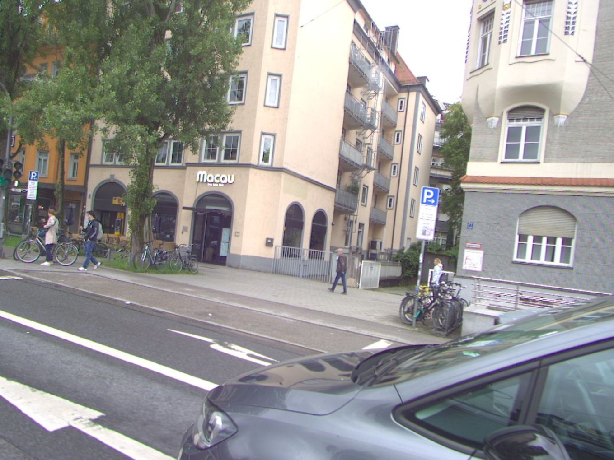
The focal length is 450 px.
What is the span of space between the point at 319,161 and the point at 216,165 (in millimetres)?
6400

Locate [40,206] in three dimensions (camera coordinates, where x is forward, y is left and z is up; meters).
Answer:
(34.09, 21.37, 1.87)

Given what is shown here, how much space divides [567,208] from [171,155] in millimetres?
20259

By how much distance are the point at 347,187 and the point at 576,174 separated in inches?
702

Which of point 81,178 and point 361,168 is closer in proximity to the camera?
point 81,178

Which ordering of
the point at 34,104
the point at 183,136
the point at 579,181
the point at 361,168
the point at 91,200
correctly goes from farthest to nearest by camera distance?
the point at 361,168, the point at 91,200, the point at 579,181, the point at 183,136, the point at 34,104

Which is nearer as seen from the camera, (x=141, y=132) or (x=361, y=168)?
(x=141, y=132)

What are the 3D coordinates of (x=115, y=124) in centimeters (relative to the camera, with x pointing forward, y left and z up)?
(1322, 585, 310)

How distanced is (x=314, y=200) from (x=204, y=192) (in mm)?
6569

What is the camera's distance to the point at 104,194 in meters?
28.9

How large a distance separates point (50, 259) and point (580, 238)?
1838 centimetres

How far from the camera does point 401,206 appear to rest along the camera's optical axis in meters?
42.6

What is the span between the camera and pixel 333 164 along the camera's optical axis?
2850cm

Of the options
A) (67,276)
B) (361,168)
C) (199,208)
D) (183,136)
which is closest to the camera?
(67,276)

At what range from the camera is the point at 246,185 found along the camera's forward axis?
2272 cm

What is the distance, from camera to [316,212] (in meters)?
26.8

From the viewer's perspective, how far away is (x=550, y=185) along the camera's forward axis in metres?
17.7

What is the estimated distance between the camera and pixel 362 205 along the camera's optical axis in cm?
3718

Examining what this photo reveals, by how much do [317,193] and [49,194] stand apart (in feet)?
64.1

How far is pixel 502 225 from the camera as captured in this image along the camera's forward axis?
1836cm

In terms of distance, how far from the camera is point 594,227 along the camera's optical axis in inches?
673

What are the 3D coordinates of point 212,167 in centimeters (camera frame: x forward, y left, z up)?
(2370, 510, 322)

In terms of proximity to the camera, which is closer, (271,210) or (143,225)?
(143,225)
